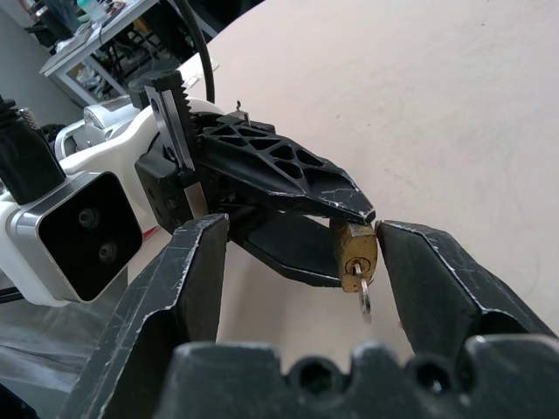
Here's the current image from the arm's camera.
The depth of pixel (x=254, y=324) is 198 millimetres.
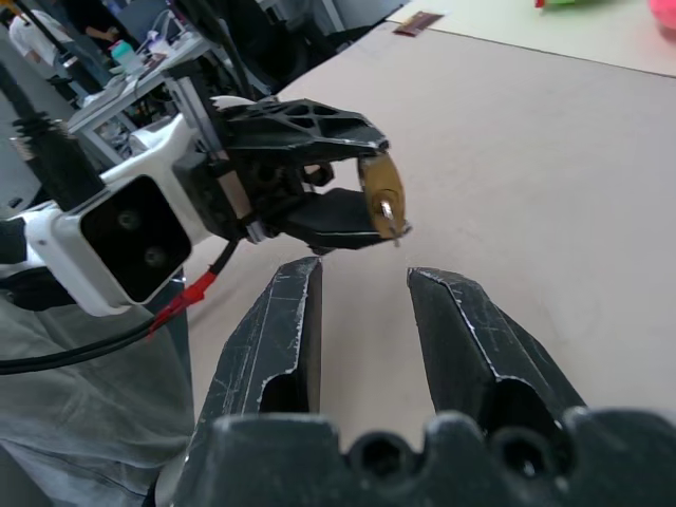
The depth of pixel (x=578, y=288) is 204 millimetres.
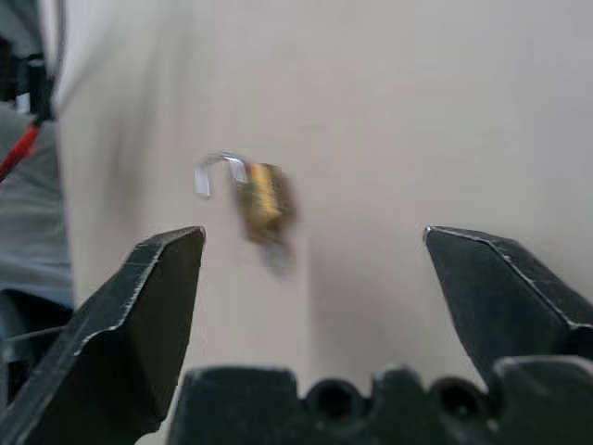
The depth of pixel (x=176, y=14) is 225 millimetres.
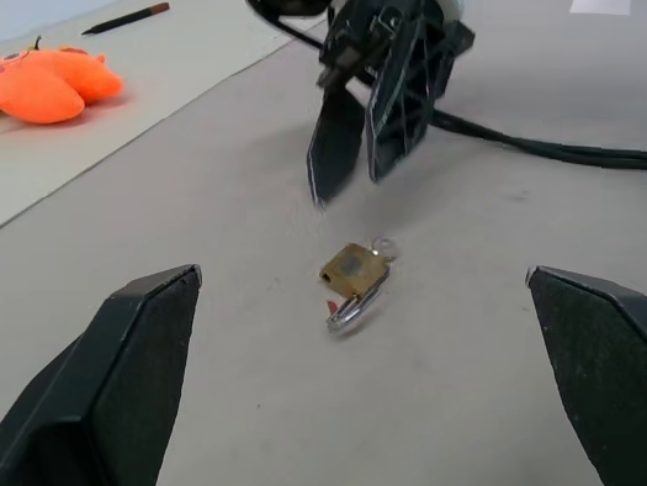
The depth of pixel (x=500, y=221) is 245 millimetres.
